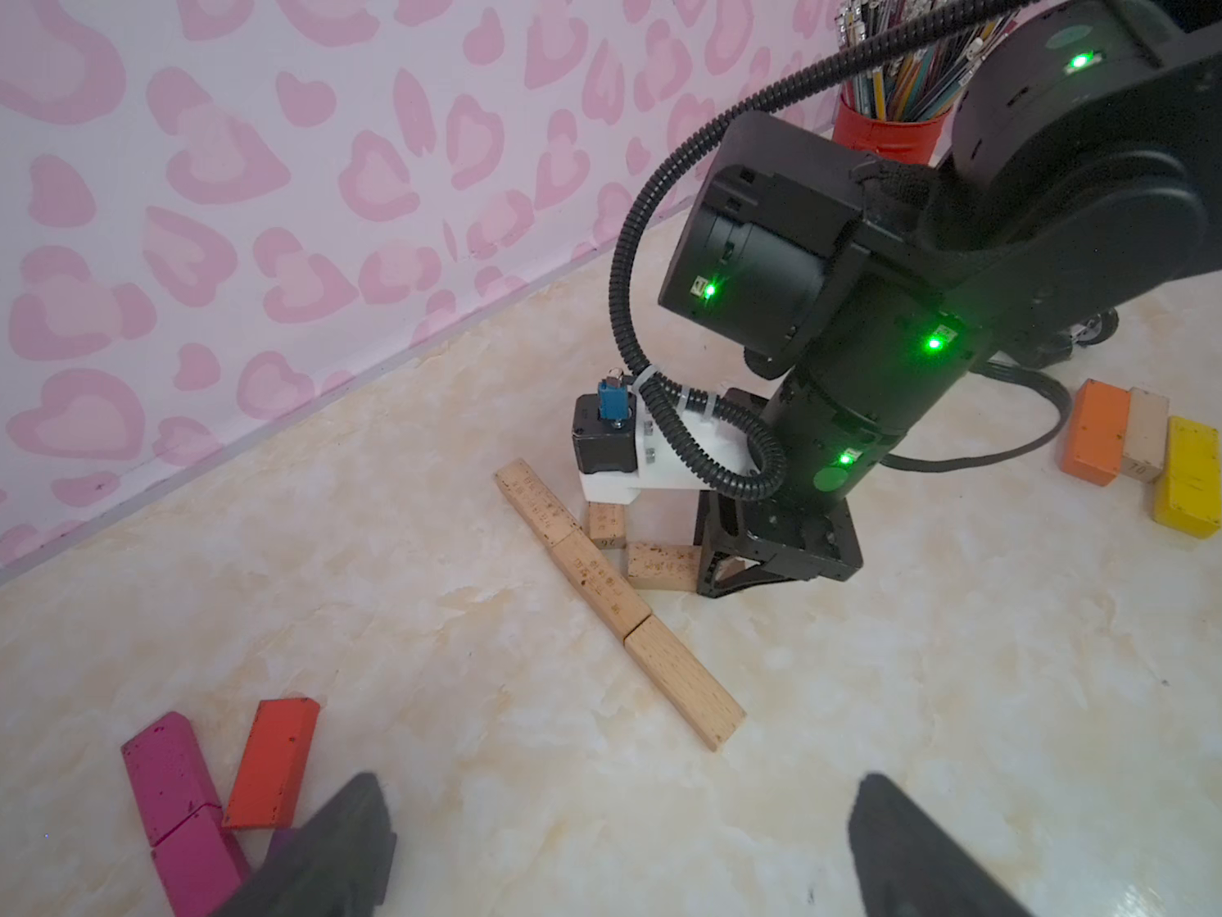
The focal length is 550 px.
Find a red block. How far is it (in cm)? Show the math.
Pixel: (273, 763)
Opposite edges: (242, 757), (304, 772)
Span in the image = √((304 - 242)² + (772 - 757)²) = 64 px
Physical span ≈ 3.4 cm
Depth = focal length · physical span / span in the image = 550 · 3.4 / 64 = 29.2 cm
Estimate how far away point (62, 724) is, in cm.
33.0
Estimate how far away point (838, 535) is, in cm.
25.9
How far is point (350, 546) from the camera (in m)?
0.390
